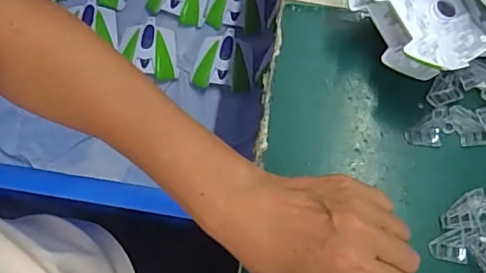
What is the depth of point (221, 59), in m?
0.783
